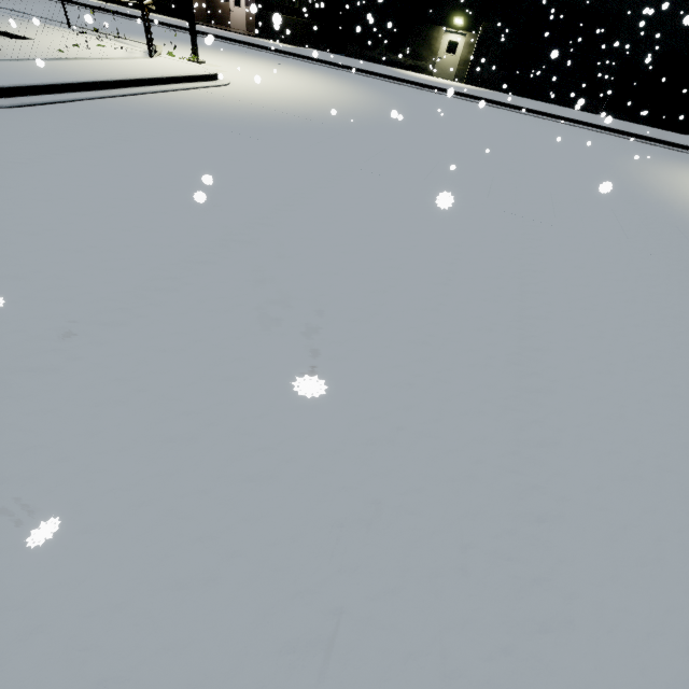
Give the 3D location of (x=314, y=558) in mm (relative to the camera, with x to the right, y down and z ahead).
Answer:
(-173, 1245, 2008)

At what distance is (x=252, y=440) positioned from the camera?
248 cm

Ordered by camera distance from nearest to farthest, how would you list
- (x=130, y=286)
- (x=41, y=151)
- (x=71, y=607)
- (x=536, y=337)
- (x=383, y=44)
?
1. (x=71, y=607)
2. (x=130, y=286)
3. (x=536, y=337)
4. (x=41, y=151)
5. (x=383, y=44)

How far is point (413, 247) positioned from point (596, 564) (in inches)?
162

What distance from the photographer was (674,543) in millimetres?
2404

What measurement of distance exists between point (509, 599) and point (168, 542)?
199 cm

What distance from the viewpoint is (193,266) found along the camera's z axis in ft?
12.8

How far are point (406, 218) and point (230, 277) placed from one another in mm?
3364

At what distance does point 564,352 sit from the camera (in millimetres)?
3777

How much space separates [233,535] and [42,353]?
2169 millimetres

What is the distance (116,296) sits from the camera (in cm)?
336

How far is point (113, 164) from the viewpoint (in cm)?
564

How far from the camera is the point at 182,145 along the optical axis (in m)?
6.78

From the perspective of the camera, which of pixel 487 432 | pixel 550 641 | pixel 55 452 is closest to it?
pixel 550 641

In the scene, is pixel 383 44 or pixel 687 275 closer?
pixel 687 275

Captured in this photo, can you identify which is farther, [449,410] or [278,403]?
[449,410]

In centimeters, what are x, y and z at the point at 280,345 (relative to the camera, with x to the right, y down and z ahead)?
(-60, 1, 322)

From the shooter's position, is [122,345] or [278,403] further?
[122,345]

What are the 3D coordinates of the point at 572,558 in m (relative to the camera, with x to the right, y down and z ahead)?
(1.47, 1.38, 2.23)

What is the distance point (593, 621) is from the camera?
2.00m

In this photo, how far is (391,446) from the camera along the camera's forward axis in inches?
104

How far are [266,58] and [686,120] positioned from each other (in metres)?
25.4

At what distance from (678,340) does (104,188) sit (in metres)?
7.97
